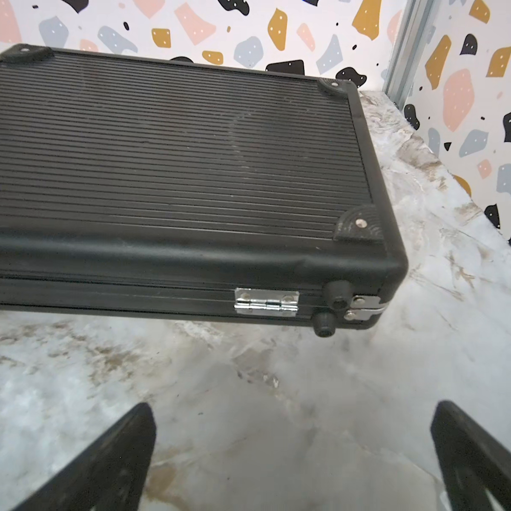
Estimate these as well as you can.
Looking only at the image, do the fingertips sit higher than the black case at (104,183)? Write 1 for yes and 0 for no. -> 0
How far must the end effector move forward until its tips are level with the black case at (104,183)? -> 0.085 m
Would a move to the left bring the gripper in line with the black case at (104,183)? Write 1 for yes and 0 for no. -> 1
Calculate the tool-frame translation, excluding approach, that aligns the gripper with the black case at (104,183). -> 0.100 m left, 0.052 m up
